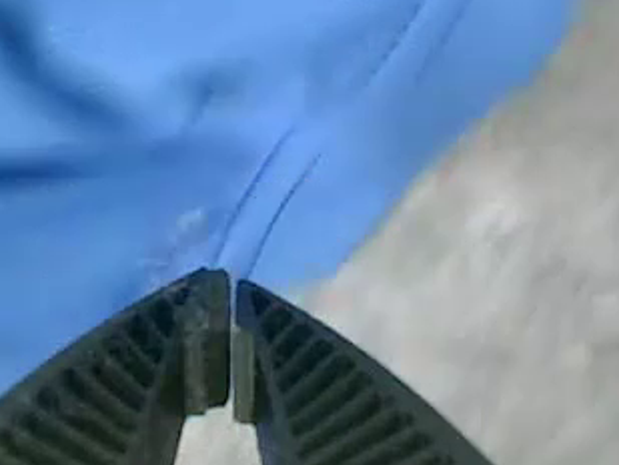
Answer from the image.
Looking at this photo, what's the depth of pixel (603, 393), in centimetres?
The range from the camera to pixel (603, 393) is 22.1 cm.

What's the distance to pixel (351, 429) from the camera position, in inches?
From where the picture was taken, pixel (351, 429) is about 4.1 in away.

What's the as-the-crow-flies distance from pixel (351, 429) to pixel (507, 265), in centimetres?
The distance of pixel (351, 429) from pixel (507, 265) is about 11.0 cm.

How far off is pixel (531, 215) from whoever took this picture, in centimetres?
Pixel (531, 215) sits 19.9 cm from the camera.

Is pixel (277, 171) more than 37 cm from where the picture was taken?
No

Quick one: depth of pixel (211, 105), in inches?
From where the picture was taken, pixel (211, 105) is about 6.8 in away.

